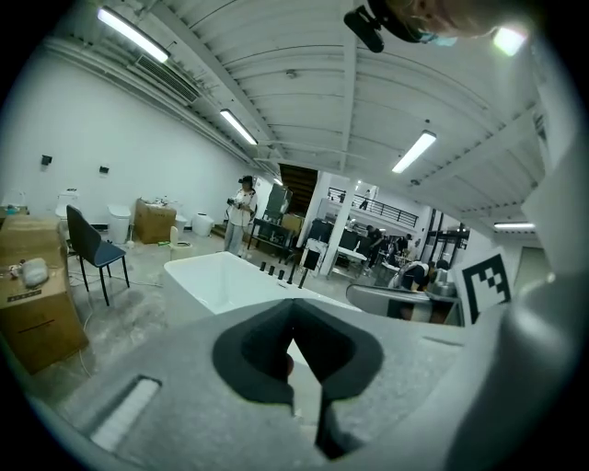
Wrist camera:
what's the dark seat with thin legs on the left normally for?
sitting on
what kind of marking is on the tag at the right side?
black and white blocky square pattern
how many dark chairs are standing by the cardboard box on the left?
There is one dark chair there.
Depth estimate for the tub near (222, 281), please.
about 4.3 feet
